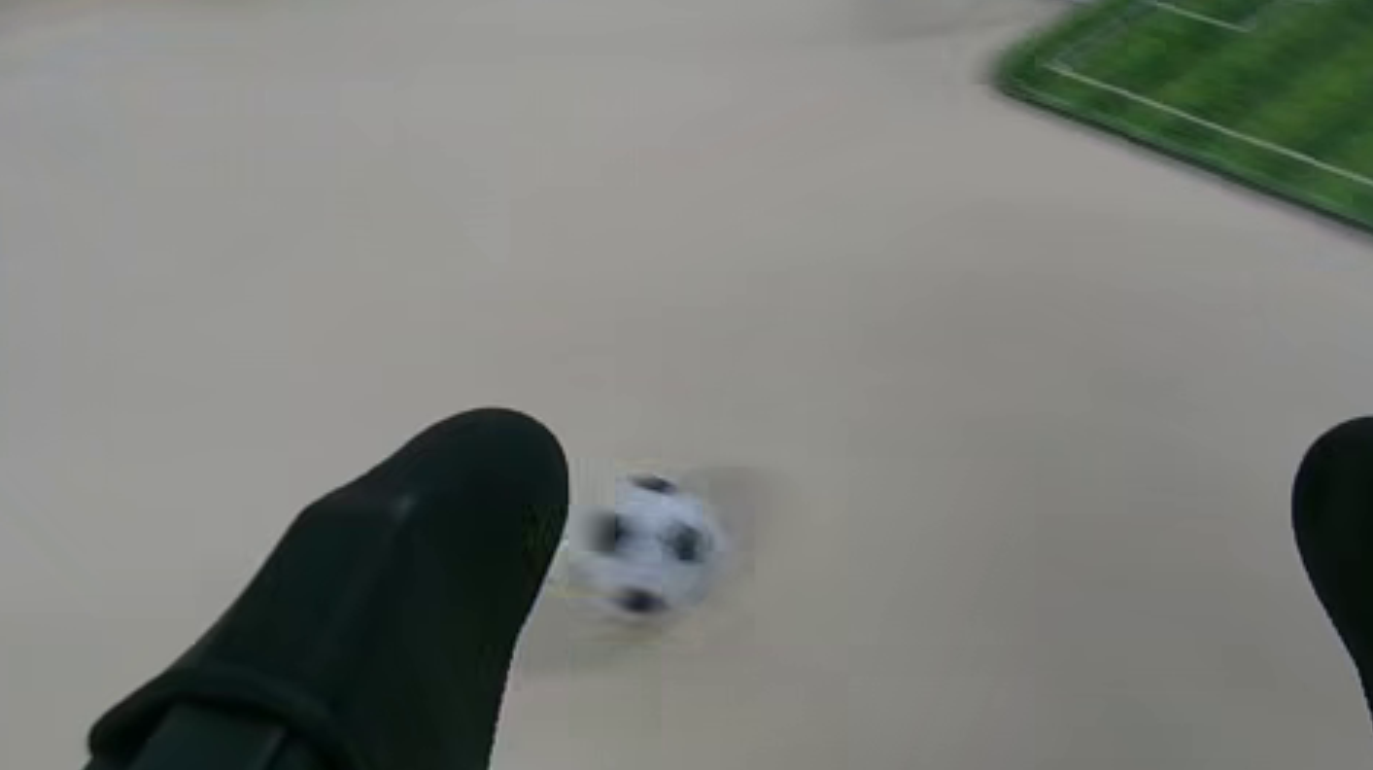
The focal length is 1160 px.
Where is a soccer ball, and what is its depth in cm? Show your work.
Location: (651, 549)
Opposite edges: (596, 593), (704, 509)
Size in the image = √((704 − 596)² + (593 − 509)²) = 137 px
Physical size ≈ 2.1 cm
Depth = focal length × physical size / size in the image = 1160 × 2.1 / 137 = 17.8 cm
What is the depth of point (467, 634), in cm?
8.2
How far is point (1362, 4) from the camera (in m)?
0.315
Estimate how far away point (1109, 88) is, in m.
0.291
